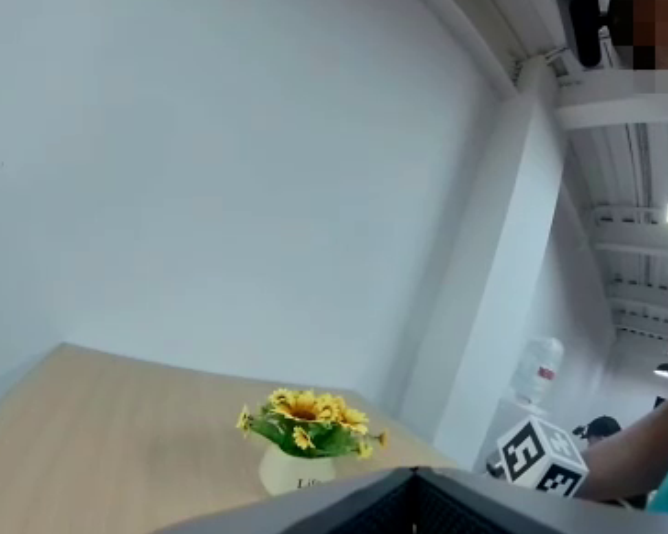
### Looking at this photo, what's the depth of the spot at 254,250? Use centimetres.
Close to 88.1 cm.

### Given 47 cm, is the spot at 197,331 nearer the camera than that? True or false?
false

### Checking: how far is the spot at 501,162 from my camera right now? Use centimetres.
I'd estimate 123.5 cm.

### What's the depth of the spot at 632,265 in this frame? Use centimetres.
245.6 cm, roughly.

### Is the gap between the camera and the spot at 437,331 smaller than 200 cm? True or false?
true

### Can you tell how far the spot at 329,411 is from the camera? Use centimetres.
37.4 cm.

### Say the depth of the spot at 553,248. Use centimetres.
Close to 188.9 cm.

